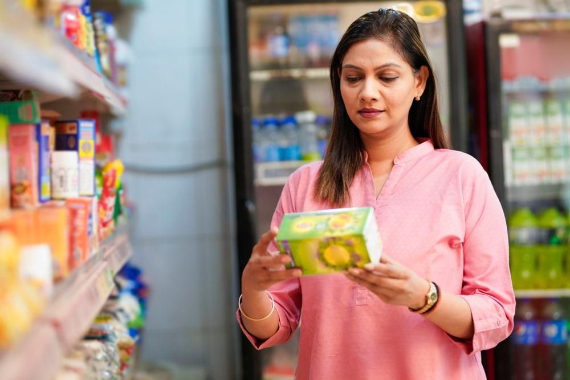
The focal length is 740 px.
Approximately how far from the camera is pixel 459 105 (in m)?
3.54

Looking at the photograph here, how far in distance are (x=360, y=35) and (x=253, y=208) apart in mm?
1820

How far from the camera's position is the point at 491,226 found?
67.4 inches

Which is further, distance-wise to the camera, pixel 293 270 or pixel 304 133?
pixel 304 133

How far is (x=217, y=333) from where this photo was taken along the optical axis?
4.05m

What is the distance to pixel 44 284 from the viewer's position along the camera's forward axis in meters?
1.25

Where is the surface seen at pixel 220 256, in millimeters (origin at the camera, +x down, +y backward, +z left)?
(365, -4023, 351)

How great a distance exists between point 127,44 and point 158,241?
108 centimetres

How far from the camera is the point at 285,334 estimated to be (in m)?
1.86

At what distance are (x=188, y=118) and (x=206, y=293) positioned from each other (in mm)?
963

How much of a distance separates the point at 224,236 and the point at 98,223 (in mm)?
1928

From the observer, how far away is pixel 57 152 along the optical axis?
1.82m

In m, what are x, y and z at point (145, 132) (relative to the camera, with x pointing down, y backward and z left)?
(-0.31, -3.98, 0.76)

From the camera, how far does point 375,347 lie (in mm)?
1740

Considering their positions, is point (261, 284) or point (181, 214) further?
point (181, 214)

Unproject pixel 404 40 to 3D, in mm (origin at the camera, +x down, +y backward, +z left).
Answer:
(-363, -1788, -292)

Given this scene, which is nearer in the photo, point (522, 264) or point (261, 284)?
point (261, 284)

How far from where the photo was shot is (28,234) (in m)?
1.26

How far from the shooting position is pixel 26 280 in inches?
47.3

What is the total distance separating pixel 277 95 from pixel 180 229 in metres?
0.90

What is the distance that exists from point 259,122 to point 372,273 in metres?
2.47
